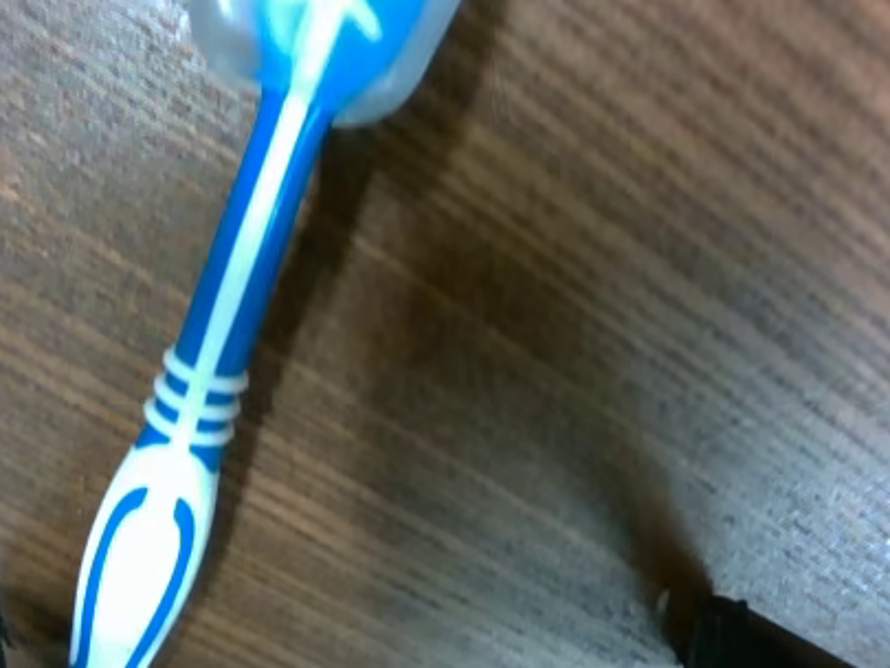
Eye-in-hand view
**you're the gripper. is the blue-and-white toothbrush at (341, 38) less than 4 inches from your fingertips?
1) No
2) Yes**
2

